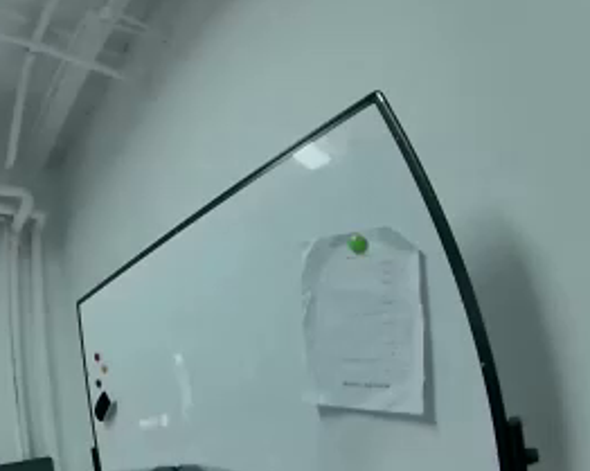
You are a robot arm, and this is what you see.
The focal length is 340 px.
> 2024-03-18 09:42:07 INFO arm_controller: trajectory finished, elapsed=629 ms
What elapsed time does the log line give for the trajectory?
The log line gives an elapsed time of 629 ms.
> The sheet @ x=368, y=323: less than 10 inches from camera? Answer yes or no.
no
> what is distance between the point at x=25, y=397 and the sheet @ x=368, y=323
Taking depth into account, the point at x=25, y=397 and the sheet @ x=368, y=323 are 81.5 inches apart.
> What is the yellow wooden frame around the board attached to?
The frame is dark, not yellow.
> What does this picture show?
It shows a tilted view of a dark-framed whiteboard with a sheet of paper and some small round magnets on it, in front of a pale wall with pipes at the left.
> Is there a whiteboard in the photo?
Yes, there is.
